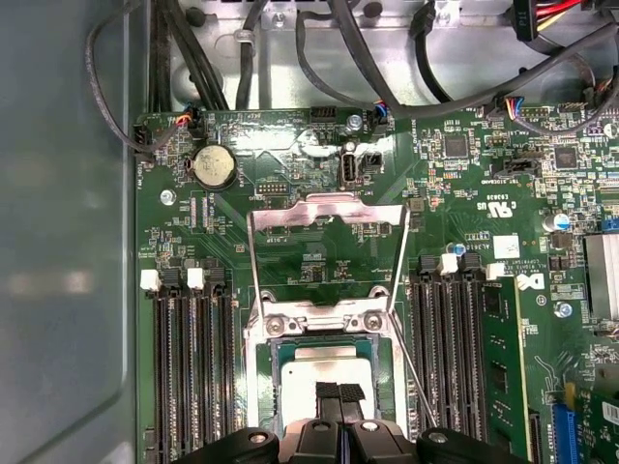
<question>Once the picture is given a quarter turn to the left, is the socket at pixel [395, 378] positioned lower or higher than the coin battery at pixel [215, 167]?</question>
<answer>higher</answer>
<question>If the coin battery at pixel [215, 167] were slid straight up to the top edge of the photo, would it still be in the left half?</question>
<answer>yes</answer>
